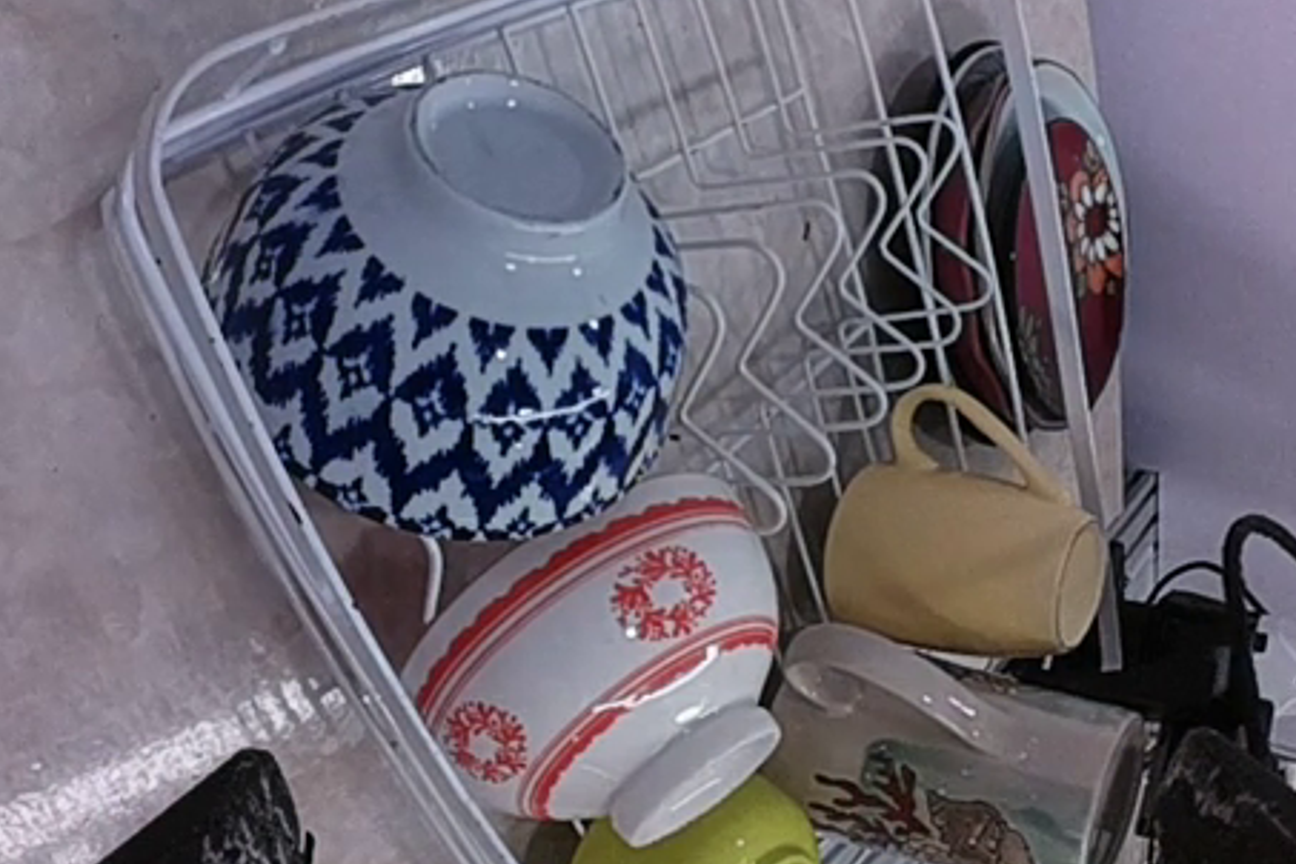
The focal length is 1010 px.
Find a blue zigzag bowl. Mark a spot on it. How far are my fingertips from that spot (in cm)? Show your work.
Where the fingertips would meet: at (725, 808), depth ≈ 9.4 cm
Blue zigzag bowl: at (444, 278), depth ≈ 18.0 cm
Forward = object depth − fingertip depth = 18.0 − 9.4 = 8.6 cm
Right of the fingertips ≈ -5.0 cm
Down from the fingertips ≈ -5.6 cm
Straight-line distance = √(forward² + right² + down²) = √(8.6² + (-5.0)² + (-5.6)²) = 11.4 cm
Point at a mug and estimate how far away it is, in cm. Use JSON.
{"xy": [954, 562], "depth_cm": 38.6}
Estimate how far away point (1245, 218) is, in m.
0.740
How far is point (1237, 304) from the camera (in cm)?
76.2
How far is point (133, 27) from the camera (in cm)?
22.8
